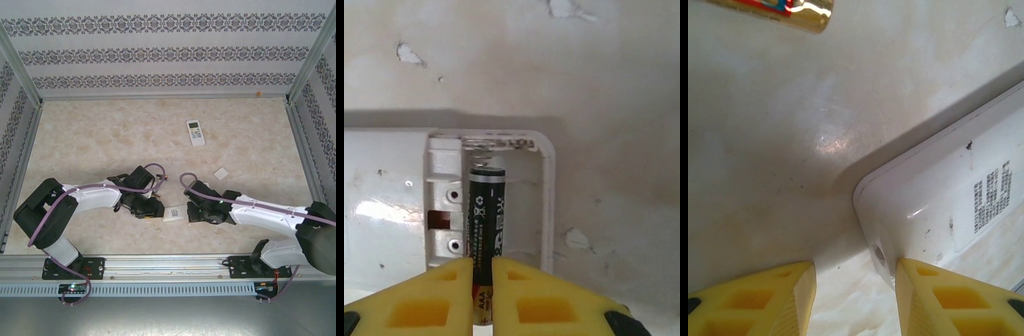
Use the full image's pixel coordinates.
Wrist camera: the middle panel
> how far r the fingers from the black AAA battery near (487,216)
Around 1.6 cm
